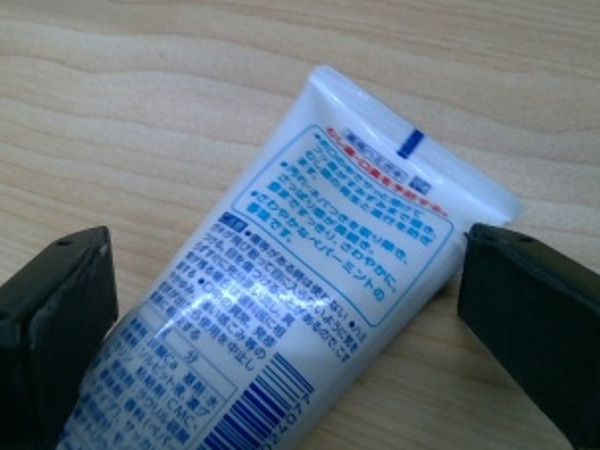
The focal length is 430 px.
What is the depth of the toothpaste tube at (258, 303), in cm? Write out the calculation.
Actual size ≈ 4.7 cm
Endpoints: (184, 246), (353, 377)
Size in pixels = √((353 - 184)² + (377 - 246)²) = 214 px
Distance = focal length · actual size / size in pixels = 430 · 4.7 / 214 = 9.4 cm
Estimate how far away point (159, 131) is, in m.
0.128
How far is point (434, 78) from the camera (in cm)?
12.1
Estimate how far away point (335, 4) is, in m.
0.132
